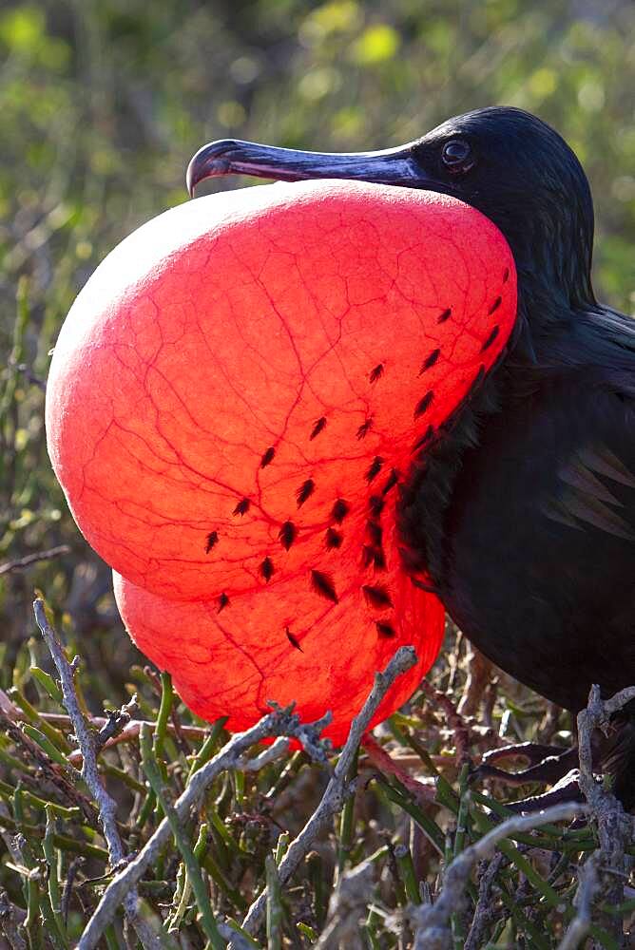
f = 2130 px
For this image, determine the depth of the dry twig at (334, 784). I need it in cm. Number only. 84.0
